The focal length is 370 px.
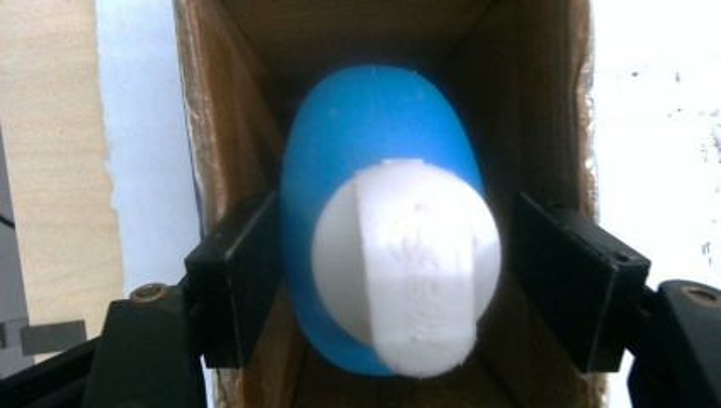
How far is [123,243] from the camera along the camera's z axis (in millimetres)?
258

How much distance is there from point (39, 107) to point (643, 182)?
1.424 ft

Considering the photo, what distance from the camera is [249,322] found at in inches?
2.84

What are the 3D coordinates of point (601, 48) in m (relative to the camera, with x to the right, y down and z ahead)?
(0.169, -0.110, 0.258)

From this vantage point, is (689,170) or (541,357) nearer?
(541,357)

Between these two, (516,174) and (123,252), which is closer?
(516,174)

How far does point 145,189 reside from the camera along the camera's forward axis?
0.25m

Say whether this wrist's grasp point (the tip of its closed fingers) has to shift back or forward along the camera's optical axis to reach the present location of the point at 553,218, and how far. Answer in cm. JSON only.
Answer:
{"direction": "back", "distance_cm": 3.5}

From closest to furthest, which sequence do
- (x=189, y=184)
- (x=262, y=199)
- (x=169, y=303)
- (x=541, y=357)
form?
(x=169, y=303) → (x=262, y=199) → (x=541, y=357) → (x=189, y=184)

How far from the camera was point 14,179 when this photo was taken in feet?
0.86

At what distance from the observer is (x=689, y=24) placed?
10.26 inches

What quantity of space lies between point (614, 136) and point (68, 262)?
15.87 inches

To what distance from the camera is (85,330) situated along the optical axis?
27.0cm

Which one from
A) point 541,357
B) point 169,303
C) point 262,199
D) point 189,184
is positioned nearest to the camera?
point 169,303

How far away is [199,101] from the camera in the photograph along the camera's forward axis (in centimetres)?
9.1

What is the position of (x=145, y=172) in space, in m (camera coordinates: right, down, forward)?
(-0.149, -0.022, 0.253)

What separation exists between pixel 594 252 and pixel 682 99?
28.3 centimetres

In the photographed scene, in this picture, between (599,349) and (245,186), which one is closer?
(599,349)

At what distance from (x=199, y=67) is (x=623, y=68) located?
0.29 m

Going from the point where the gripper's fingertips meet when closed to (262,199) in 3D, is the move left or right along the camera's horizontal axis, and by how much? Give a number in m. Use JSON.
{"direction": "left", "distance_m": 0.033}

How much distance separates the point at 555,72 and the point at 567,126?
1.6 cm

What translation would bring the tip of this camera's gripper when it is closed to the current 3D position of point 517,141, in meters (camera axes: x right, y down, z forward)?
(0.043, -0.028, 0.009)

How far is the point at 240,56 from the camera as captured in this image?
0.406 ft

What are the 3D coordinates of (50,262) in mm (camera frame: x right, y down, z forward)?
(-227, 43, 267)

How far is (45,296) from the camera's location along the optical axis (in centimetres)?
26.9

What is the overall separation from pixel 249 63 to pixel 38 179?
233 mm

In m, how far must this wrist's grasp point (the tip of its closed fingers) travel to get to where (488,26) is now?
0.08
